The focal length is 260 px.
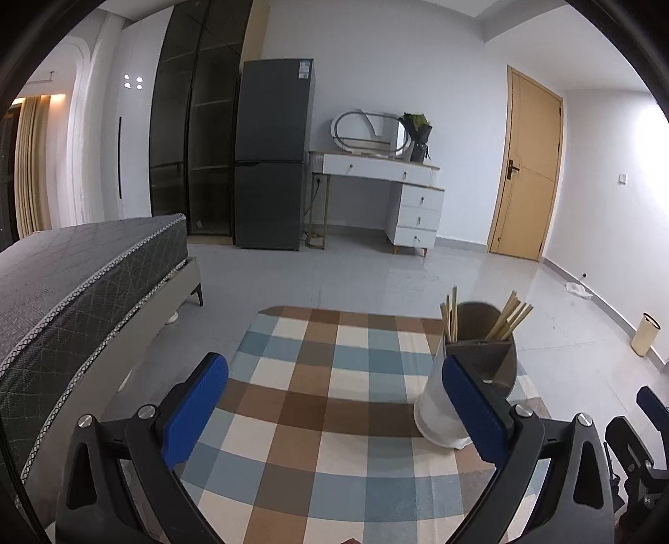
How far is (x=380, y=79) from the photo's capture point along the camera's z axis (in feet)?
5.34

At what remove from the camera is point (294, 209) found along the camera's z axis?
65.86 inches

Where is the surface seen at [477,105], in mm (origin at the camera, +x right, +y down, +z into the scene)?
(1335, -1673, 1679)

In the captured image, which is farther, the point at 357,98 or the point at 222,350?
the point at 357,98

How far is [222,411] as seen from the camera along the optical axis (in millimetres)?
311

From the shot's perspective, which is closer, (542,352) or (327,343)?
(327,343)

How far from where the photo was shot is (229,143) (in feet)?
4.91

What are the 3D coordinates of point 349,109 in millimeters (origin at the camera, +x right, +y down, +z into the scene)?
(130, -1446, 1764)

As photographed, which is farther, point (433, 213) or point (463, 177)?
point (463, 177)

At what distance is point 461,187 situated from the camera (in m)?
2.08

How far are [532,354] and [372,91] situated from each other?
2184 mm

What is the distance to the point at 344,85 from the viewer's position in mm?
1659

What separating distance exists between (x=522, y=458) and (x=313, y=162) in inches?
69.74

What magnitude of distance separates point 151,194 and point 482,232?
3.10 metres

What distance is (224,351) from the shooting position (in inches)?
34.71

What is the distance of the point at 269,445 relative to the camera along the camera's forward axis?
0.908ft

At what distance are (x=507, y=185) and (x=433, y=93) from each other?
1172 millimetres

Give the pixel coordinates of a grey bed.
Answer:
(71, 293)
